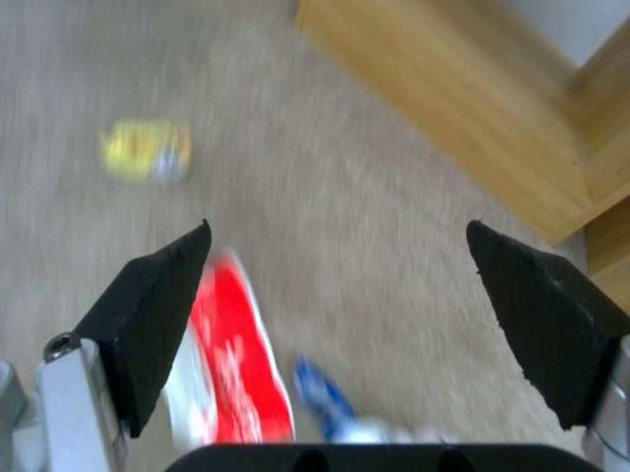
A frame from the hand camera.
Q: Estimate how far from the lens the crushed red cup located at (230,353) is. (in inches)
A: about 13.1 inches
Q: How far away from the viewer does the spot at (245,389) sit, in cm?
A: about 32.8 centimetres
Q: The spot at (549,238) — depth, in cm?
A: about 62.7 centimetres
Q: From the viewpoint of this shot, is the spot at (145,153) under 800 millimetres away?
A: yep
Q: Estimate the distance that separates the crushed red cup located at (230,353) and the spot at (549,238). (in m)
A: about 0.630 metres
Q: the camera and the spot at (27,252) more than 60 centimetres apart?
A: nope
